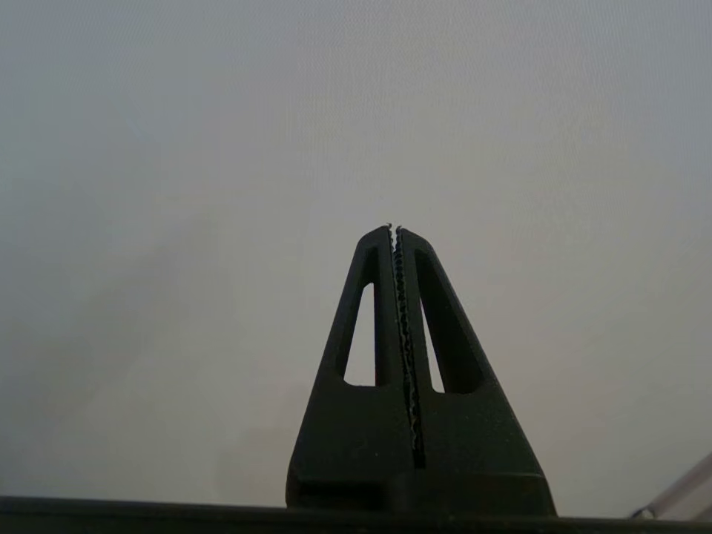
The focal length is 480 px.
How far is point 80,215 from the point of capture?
0.292m

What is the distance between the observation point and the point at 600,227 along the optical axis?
29.4cm

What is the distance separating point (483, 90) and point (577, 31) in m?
0.047

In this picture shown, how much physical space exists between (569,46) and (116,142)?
0.771 feet

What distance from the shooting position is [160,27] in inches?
8.61

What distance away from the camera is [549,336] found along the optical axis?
0.367 metres

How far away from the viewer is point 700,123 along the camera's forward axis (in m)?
0.248

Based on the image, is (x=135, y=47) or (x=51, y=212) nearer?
(x=135, y=47)

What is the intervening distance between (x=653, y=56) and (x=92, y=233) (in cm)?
32.7

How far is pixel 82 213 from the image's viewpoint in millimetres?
291

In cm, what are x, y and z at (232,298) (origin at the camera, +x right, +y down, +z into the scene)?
(-8.9, 2.3, 34.3)

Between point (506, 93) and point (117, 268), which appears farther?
point (117, 268)

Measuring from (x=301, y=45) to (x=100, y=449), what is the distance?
1.620 feet

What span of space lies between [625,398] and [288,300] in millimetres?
313

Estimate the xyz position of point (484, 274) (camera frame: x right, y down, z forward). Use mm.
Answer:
(86, 5, 322)

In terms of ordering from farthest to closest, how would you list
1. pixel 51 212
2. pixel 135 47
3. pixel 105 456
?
pixel 105 456 > pixel 51 212 > pixel 135 47

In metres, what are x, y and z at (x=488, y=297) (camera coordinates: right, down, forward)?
(0.093, 0.022, 0.338)

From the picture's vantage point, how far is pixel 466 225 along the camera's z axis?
0.967 feet

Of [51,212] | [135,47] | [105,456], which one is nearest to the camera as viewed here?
[135,47]

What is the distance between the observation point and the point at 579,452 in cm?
49.7

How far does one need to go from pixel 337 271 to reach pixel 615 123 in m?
0.181

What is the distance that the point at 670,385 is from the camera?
0.410m
